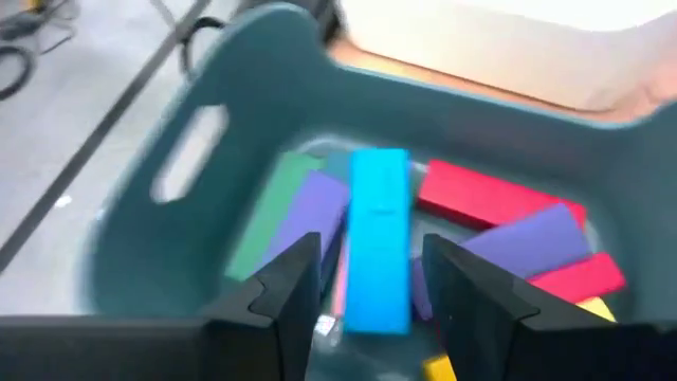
1. Suppose you drive the end effector forward by 60 mm. Would you still come up short of the purple bar seen at (308, 216)?
No
2. Is the pointing axis of your fingers within 36 mm of the red bar seen at (481, 196)?
No
3. The green bar seen at (273, 201), left or right of the fingertips, and how much? Roughly is fine.
It's 45 mm to the left.
4. Need to align with the teal tray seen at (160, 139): what's my horizontal and vertical correction? Roughly is fine.
Adjust 77 mm to the left and 31 mm up.
5. Tell me if the tool tip is pointed at the purple bar seen at (308, 216) with no more than 50 mm of miss.
Yes
6. how far is the hand from the cyan bar seen at (380, 238) at the finger tips
Roughly is fine.
Around 23 mm, I'd say.
7. how far ahead of the gripper tips is the teal tray along its axis
Roughly is fine.
Roughly 29 mm ahead of the tips.
